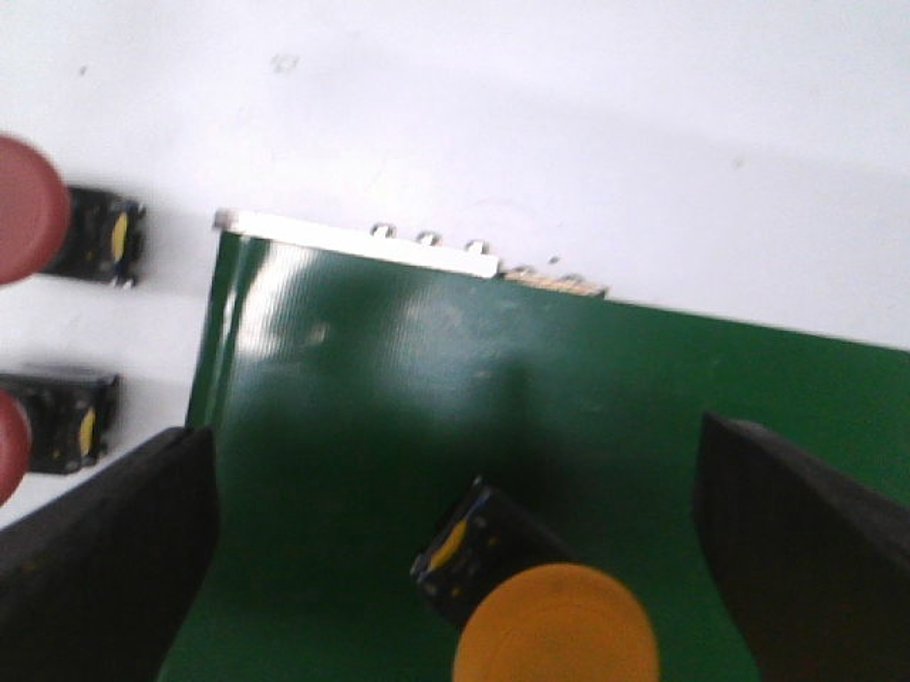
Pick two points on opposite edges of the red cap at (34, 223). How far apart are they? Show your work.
Actual size ≈ 3.1 cm
Edges: (34, 149), (34, 272)
Apparent size = 272 - 149 = 123 px
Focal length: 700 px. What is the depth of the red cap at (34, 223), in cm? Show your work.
Distance = focal length × actual size / apparent size = 700 × 3.1 / 123 = 17.6 cm
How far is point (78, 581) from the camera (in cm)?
7.5
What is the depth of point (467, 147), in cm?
27.1
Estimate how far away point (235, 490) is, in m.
0.193
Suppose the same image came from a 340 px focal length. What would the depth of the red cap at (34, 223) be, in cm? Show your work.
Distance = focal length × actual size / apparent size = 340 × 3.1 / 123 = 8.6 cm
